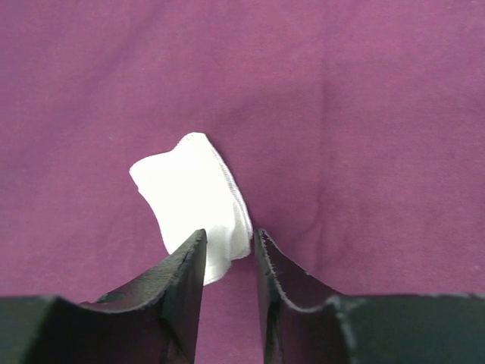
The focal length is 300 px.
Prompt: Horizontally speaking, is the cloth seen at (187, 185) right of the tool tip? Return a boolean.
Response: False

Prompt: Along the direction of approach, how far does the cloth seen at (187, 185) lie ahead of the tips? No need to be exact. Tell me briefly.
Response: 3 centimeters forward.

